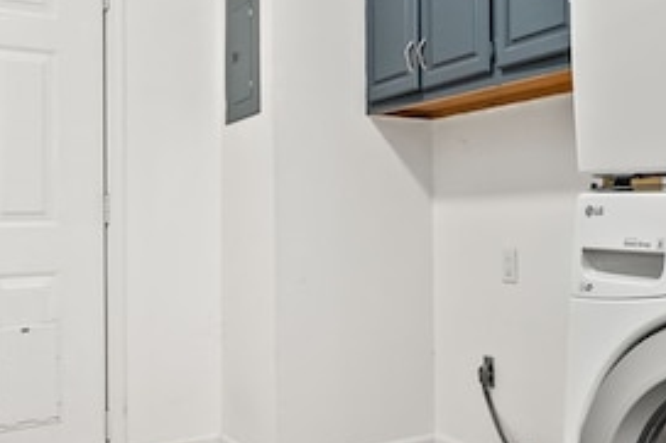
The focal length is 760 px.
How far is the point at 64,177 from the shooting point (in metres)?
2.67

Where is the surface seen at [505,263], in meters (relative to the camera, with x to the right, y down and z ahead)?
(0.57, 0.14, 2.44)

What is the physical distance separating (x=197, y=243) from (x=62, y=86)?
2.28 ft

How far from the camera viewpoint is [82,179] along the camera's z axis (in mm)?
2696

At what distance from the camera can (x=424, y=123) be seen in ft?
8.96

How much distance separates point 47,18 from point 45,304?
947 millimetres

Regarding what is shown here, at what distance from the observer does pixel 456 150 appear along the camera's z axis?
8.66 ft

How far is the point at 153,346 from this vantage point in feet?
9.18

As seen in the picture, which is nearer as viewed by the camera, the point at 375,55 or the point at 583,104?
the point at 583,104

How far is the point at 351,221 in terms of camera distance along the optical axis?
2608mm

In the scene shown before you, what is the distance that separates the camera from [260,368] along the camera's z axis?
258 centimetres

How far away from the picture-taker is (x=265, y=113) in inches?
99.5

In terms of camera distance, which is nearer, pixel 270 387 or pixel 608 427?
pixel 608 427

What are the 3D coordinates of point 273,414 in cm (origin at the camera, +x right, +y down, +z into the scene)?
(-18, 62, 249)

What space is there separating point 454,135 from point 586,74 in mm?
1589

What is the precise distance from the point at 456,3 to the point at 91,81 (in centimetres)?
130

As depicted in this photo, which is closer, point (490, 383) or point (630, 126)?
point (630, 126)

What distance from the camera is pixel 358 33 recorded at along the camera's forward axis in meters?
2.62

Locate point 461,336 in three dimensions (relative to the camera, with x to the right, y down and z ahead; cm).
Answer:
(46, 40, 264)

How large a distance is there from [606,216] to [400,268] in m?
1.71

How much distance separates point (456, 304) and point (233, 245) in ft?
2.69
